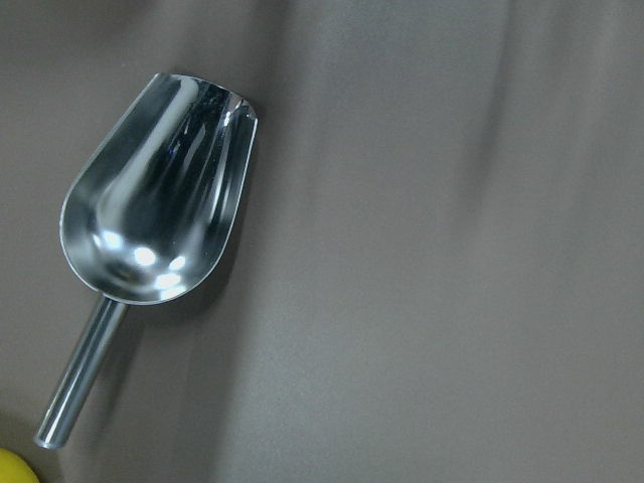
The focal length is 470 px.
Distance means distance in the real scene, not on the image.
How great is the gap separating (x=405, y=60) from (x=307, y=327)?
189 mm

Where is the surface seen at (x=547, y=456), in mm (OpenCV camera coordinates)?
(158, 152, 326)

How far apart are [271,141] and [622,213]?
0.241 metres

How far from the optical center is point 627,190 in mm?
312

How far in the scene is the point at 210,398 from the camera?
0.323 meters

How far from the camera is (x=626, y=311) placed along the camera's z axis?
1.044ft

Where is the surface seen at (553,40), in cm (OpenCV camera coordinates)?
(15.1, -13.1, 30.4)

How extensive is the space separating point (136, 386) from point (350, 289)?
16.3 cm

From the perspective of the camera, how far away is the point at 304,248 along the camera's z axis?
31.5 centimetres

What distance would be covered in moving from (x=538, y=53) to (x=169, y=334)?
310mm

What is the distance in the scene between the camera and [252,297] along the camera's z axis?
1.042 ft

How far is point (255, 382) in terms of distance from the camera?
1.055 ft

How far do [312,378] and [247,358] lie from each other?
0.047 metres

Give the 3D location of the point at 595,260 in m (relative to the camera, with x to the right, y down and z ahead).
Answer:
(0.185, 0.014, 0.315)

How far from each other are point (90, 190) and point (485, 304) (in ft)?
0.858

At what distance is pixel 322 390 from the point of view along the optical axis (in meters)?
0.322

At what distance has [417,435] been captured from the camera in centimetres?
32.4

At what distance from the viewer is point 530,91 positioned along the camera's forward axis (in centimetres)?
30.7
